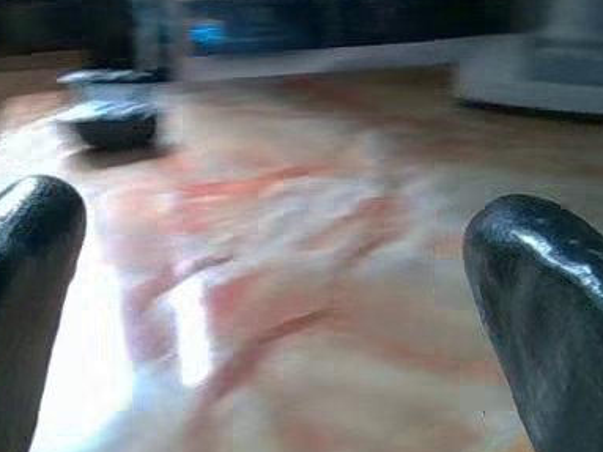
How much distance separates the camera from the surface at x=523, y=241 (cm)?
about 9.1 cm
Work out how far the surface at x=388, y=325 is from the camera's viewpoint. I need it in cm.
about 32.4 cm
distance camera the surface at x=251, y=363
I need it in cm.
about 29.5 cm
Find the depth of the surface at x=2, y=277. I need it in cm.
about 7.0 cm
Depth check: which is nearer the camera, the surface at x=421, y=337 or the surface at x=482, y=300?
the surface at x=482, y=300
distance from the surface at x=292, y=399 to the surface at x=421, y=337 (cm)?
about 7.6 cm
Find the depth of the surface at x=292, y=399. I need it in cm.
about 27.4 cm
